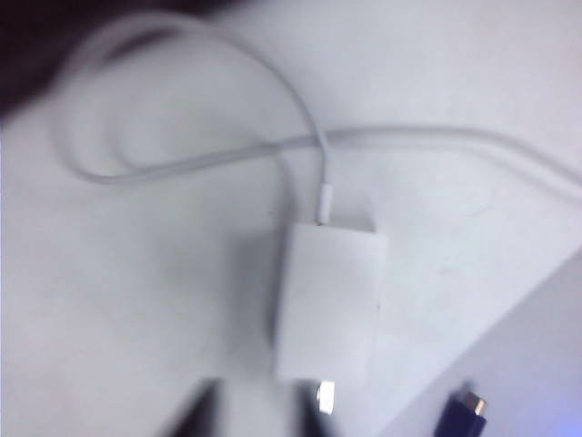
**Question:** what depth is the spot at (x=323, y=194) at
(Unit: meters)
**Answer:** 0.203 m

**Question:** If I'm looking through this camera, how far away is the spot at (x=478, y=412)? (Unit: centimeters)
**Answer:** 24.5 cm

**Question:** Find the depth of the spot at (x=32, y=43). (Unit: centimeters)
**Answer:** 18.3 cm

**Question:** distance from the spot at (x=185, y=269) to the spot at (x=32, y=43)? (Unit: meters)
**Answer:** 0.122 m

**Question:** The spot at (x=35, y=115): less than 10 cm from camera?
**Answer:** no

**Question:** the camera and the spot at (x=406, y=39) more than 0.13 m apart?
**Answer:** yes

